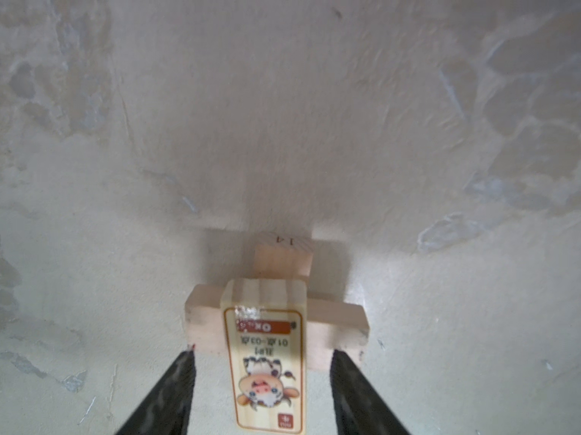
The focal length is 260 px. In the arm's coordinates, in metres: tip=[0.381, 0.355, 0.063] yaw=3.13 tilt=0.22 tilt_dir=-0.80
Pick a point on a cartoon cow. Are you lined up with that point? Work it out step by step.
Cartoon cow: at (263, 390)
Going straight down, the gripper lands at: (260, 369)
Offset right in the image: about 0.002 m
Offset up in the image: about -0.008 m
Image right, in the arm's axes = (cos(yaw), sin(yaw)) = (cos(3.13), sin(3.13)) = (-1.000, 0.012)
Image up, in the arm's axes = (-sin(yaw), cos(yaw)) = (-0.012, -1.000)
Move = offset right * image right + offset up * image up = 0.002 * (-1.000, 0.012) + (-0.008) * (-0.012, -1.000) = (-0.002, 0.008) m
Target = tip + move = (0.381, 0.355) + (-0.002, 0.008) = (0.379, 0.363) m
Distance to move = sqrt((-0.002)^2 + 0.008^2) = 0.008 m
Lined up (within 0.02 m)? 0.008 < 0.02, so yes
